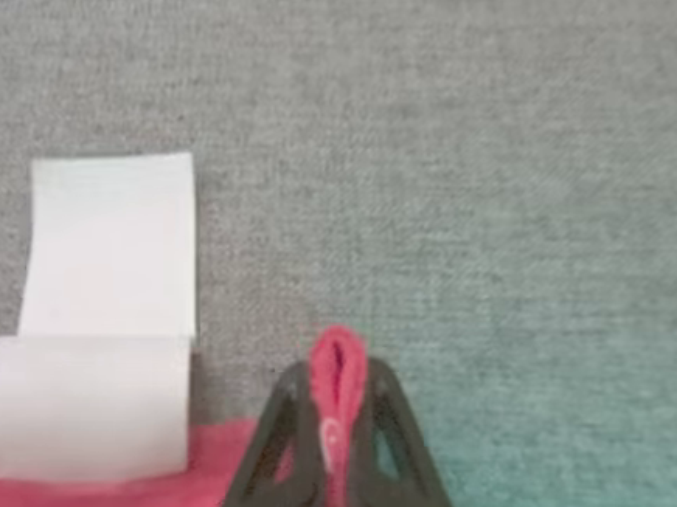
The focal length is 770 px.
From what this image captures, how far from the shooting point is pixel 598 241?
0.121 metres

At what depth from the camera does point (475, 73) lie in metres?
0.139

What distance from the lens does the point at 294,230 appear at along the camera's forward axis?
0.403 feet

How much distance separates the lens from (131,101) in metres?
0.137

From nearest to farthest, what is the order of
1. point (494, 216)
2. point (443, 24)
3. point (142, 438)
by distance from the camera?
point (142, 438)
point (494, 216)
point (443, 24)

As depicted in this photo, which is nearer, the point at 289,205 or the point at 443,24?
the point at 289,205

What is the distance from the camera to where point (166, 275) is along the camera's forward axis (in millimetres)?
117

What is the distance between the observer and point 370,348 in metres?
0.112

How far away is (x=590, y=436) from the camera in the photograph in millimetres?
106

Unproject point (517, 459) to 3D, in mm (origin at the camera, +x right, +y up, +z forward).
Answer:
(25, -29, 104)

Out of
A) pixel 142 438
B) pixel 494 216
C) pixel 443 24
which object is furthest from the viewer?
pixel 443 24

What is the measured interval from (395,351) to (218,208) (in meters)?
0.038

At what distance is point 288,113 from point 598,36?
2.31 inches

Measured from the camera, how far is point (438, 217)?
12.4 centimetres

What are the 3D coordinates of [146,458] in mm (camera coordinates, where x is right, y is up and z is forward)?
(-25, -26, 97)

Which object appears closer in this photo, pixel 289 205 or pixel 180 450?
pixel 180 450

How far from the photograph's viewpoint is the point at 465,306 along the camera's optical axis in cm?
11.6

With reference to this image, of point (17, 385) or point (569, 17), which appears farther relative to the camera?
point (569, 17)

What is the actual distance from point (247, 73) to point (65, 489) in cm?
7.8

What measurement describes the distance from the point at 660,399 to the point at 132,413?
7.3cm

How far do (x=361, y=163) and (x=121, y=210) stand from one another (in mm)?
40

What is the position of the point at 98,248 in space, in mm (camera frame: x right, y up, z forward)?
(-38, 1, 120)
